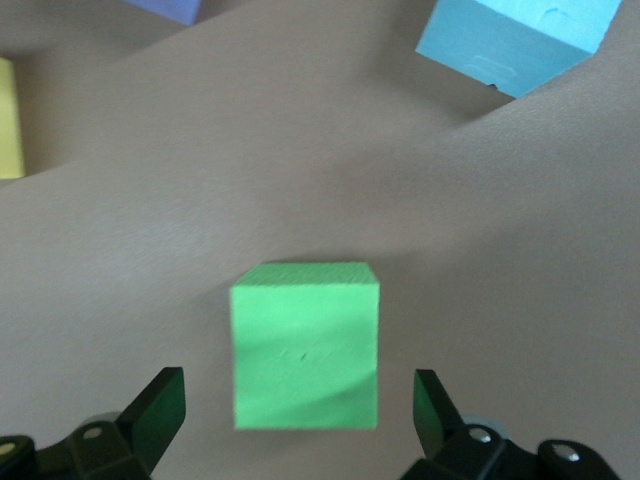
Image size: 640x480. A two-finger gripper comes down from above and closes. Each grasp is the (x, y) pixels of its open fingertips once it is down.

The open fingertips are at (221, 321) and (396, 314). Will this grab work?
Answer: Yes

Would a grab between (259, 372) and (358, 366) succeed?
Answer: No

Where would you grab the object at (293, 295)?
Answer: [[225, 333], [392, 333]]

